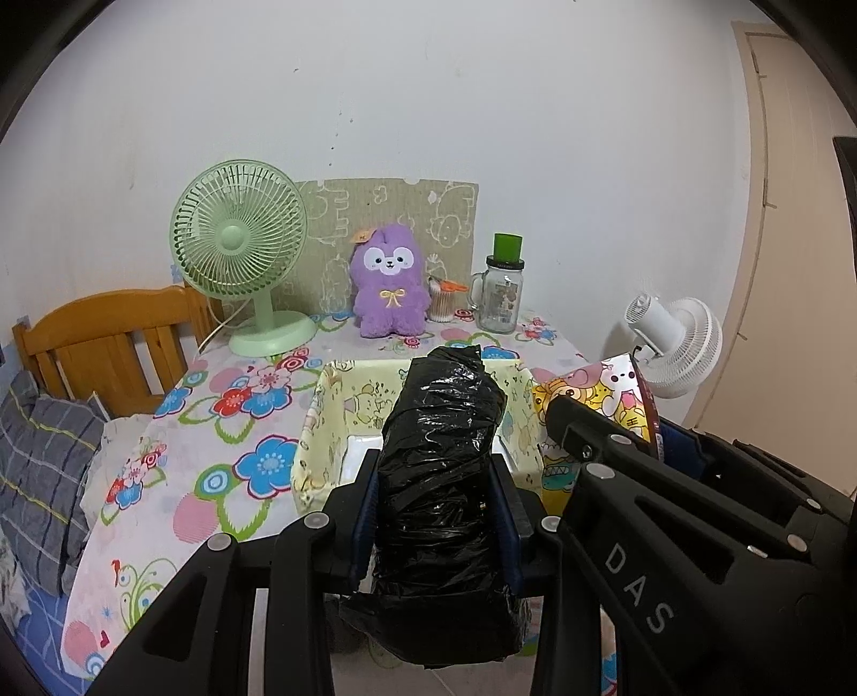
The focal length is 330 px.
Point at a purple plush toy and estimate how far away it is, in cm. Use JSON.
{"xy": [388, 266], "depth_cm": 57.6}
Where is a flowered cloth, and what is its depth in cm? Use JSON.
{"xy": [209, 464], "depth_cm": 30.3}
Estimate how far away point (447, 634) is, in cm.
7.3
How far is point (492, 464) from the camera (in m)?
0.107
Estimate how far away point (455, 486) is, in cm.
9.7
